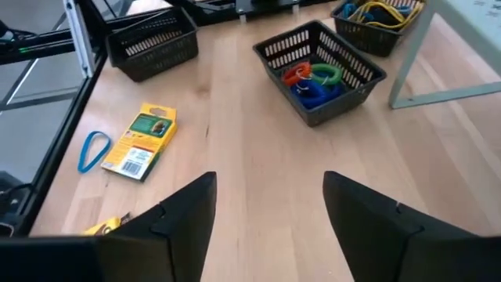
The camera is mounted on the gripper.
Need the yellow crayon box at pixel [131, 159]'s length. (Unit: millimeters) 113
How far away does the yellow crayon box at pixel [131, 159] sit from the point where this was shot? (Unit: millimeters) 346
